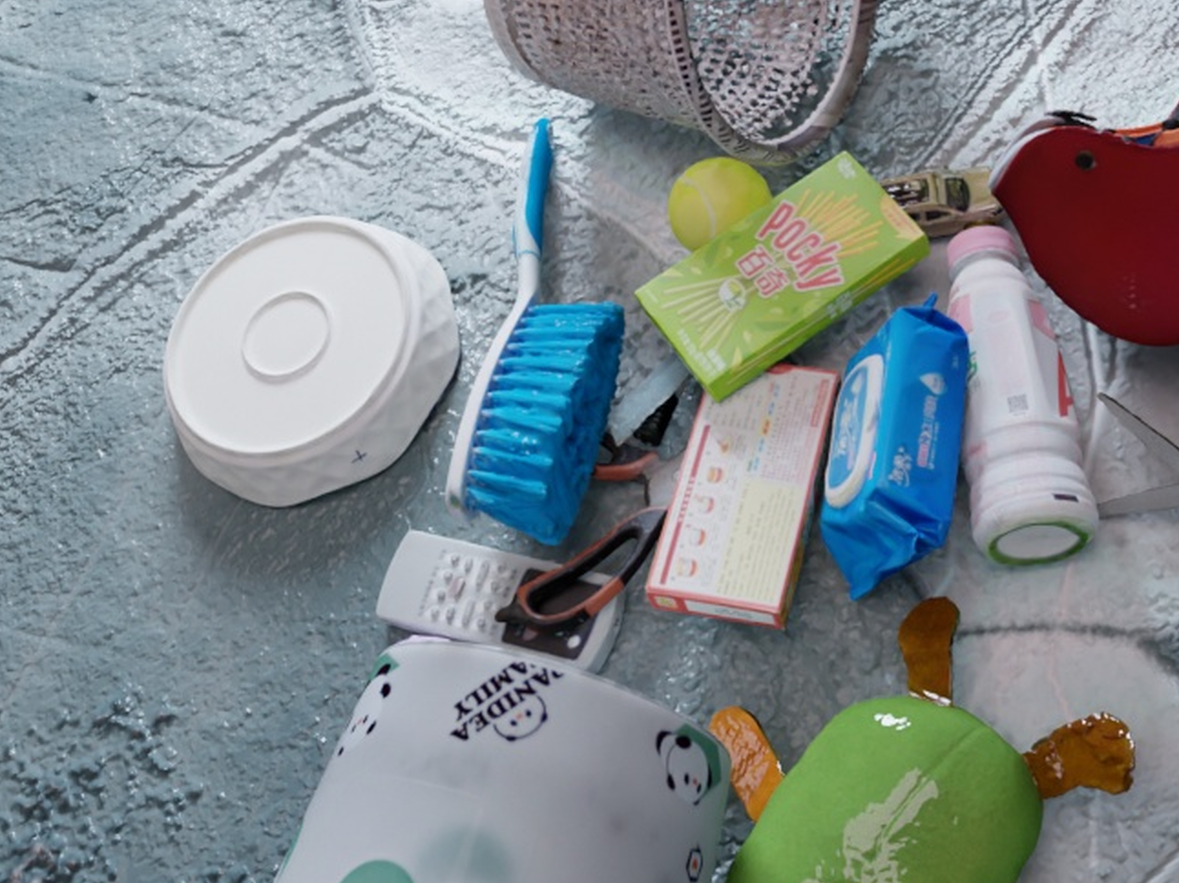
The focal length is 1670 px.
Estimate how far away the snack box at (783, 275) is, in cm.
98.5
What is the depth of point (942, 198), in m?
1.004
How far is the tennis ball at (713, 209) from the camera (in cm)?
104.0
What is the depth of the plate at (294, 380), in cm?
108.9
